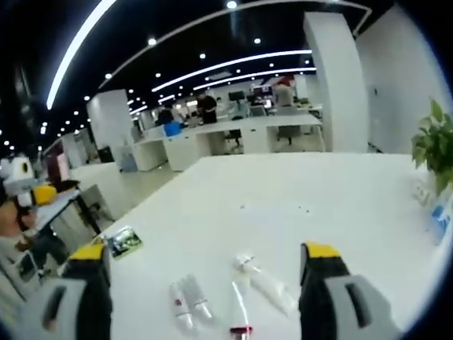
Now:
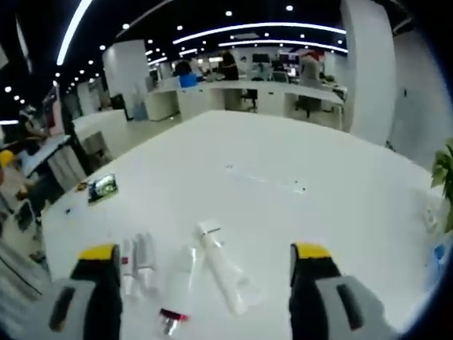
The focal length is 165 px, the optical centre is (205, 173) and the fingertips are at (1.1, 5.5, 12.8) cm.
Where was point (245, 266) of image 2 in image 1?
[284, 278]
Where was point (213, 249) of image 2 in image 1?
[254, 273]
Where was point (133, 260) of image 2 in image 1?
[186, 300]
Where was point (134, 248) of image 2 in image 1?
[182, 290]
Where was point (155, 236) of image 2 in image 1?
[197, 275]
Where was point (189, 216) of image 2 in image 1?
[222, 254]
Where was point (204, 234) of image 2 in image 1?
[243, 264]
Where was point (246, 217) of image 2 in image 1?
[271, 244]
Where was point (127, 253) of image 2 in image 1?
[178, 296]
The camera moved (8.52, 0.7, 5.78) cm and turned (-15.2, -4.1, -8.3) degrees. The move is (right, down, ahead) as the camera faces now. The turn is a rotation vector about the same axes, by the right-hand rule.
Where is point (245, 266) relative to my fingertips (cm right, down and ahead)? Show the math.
Same point in image 1: (284, 278)
Lens distortion: too large to triangulate
Estimated depth: about 24.3 cm
Right of the camera: about 6.9 cm
Down from the camera: about 15.8 cm
From the fingertips = (right, down, depth) - fingertips = (6.9, 15.8, 24.3) - (1.1, 5.5, 12.8) = (5.8, 10.3, 11.5) cm
Would the fingertips close on that exact spot? no
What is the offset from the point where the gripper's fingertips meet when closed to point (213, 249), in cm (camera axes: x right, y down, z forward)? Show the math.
Same point in image 1: (254, 273)
Lens distortion: too large to triangulate
Estimated depth: about 28.0 cm
Right of the camera: about 1.5 cm
Down from the camera: about 13.9 cm
From the fingertips = (right, down, depth) - fingertips = (1.5, 13.9, 28.0) - (1.1, 5.5, 12.8) = (0.4, 8.4, 15.2) cm
Would the fingertips close on that exact spot? no
